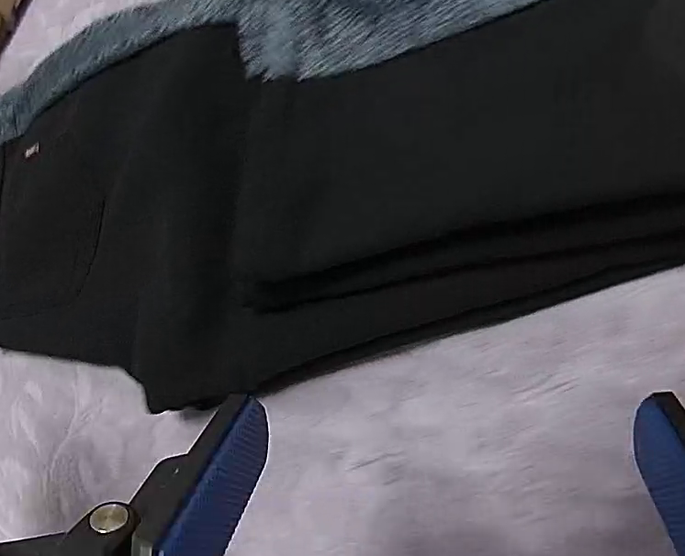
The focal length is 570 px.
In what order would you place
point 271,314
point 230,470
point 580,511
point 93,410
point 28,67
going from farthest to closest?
point 28,67 → point 93,410 → point 271,314 → point 580,511 → point 230,470

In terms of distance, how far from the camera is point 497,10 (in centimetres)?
18.3

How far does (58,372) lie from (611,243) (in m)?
0.309

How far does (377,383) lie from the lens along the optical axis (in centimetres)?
21.0

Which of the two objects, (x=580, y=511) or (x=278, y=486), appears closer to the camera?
(x=580, y=511)

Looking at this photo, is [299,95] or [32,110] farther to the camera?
[32,110]

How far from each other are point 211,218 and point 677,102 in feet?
0.614

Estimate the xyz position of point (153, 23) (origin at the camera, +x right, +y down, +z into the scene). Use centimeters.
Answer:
(-10.4, -13.0, 26.4)

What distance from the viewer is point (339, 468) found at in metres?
0.214

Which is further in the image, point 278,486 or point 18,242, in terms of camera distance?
point 18,242

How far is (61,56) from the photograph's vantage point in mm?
310

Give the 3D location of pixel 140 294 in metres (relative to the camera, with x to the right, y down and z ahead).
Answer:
(-0.100, 0.009, 0.265)

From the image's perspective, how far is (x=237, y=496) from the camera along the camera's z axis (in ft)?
0.335

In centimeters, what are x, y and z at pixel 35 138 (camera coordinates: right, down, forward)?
(-21.2, -8.9, 33.3)

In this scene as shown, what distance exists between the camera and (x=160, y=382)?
9.60 inches

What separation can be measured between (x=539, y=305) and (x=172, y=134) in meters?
0.183

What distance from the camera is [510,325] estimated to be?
0.189 m

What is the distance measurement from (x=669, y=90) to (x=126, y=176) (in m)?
0.248

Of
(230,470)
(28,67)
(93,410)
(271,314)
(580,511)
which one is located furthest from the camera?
(28,67)

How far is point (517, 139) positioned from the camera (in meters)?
0.162

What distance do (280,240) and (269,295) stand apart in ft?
0.087

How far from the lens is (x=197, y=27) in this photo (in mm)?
255

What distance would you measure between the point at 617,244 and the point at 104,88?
27.2 cm
